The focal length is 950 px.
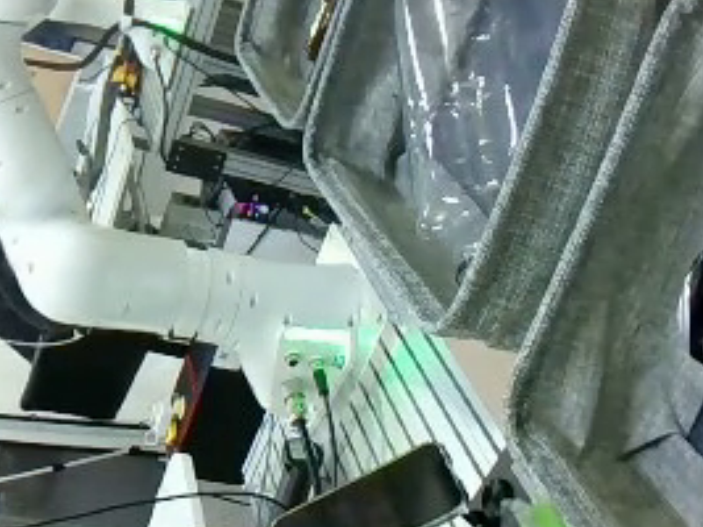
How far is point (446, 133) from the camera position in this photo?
68.7 centimetres

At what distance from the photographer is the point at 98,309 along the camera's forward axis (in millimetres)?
1013

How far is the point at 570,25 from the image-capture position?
0.43 m

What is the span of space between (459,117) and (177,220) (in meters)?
2.20

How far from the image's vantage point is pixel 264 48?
999 millimetres

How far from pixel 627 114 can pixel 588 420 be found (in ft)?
0.47

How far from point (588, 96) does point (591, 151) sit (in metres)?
0.03

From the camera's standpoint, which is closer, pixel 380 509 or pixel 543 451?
pixel 543 451

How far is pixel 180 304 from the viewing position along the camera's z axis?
104.2 centimetres

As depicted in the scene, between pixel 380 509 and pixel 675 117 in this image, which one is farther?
pixel 380 509

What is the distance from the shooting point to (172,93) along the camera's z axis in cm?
227.2

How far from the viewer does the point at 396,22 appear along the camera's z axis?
2.327ft

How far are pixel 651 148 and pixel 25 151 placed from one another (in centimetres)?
72.5

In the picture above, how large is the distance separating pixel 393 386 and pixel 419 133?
0.36 m

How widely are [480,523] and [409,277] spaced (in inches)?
12.59

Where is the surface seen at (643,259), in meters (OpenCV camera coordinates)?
(0.135, -0.002, 0.425)

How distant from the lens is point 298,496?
43.59 inches

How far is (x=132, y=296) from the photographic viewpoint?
1.02 meters

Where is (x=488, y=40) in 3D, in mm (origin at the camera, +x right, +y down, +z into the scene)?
(100, -157, 664)

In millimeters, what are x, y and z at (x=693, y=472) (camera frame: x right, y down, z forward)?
(157, 92, 407)
